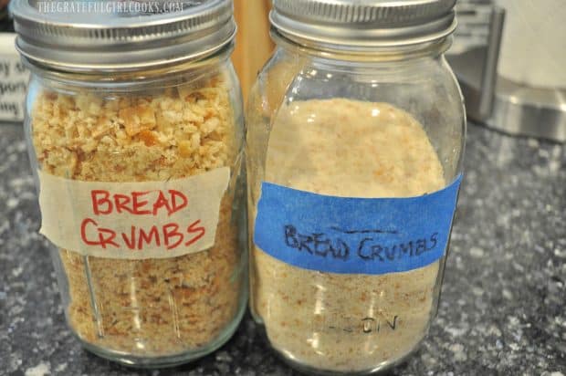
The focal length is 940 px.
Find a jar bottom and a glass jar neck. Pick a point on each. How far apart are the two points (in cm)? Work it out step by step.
Jar bottom: pixel (168, 358), depth ≈ 47.3 cm
Glass jar neck: pixel (133, 74), depth ≈ 41.2 cm
Offset across the image ≈ 13.5 cm
Depth offset = 47.3 - 41.2 = 6.1 cm
Straight-line distance = sqrt(offset across the image^2 + depth offset^2) = sqrt(13.5^2 + 6.1^2) = 14.8 cm
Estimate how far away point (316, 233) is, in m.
0.434
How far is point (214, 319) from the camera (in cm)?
47.5
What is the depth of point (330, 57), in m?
0.418
